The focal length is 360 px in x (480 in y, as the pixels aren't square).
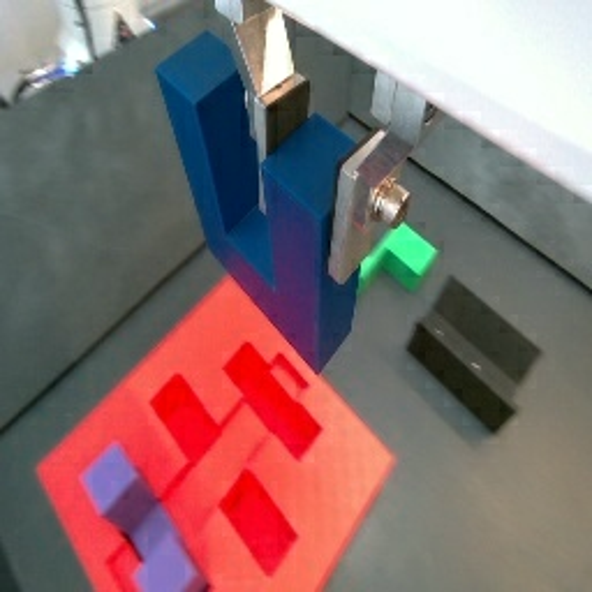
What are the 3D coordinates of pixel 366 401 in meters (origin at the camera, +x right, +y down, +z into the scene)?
(0.089, 0.088, 0.416)

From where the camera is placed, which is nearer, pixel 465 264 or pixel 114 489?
pixel 114 489

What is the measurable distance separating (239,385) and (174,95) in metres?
0.24

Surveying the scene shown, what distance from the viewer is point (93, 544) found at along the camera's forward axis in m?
0.30

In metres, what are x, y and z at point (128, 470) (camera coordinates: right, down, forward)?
(-0.121, 0.097, 0.270)

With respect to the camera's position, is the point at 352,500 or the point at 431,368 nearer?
the point at 352,500

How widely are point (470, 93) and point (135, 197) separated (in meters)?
0.45

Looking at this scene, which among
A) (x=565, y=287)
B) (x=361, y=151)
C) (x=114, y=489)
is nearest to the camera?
(x=361, y=151)

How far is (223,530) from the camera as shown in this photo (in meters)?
0.30

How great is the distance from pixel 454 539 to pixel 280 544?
171 millimetres

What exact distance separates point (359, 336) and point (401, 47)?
392mm

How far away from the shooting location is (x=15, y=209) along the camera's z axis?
381mm

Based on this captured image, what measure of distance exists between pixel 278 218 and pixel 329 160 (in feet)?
0.09

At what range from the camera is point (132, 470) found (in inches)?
10.64

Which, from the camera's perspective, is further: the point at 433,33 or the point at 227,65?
the point at 227,65

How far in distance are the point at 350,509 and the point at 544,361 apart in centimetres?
30.2

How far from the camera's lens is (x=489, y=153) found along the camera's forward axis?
54.0cm

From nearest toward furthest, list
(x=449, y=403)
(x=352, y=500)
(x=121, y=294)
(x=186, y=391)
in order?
(x=352, y=500) < (x=186, y=391) < (x=449, y=403) < (x=121, y=294)

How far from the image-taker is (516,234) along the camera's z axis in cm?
52.5

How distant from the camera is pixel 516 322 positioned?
46.7 centimetres

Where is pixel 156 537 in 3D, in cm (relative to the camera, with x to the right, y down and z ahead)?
(-11.4, 15.4, 30.9)

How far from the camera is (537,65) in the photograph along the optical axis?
61 millimetres

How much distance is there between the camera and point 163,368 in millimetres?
367
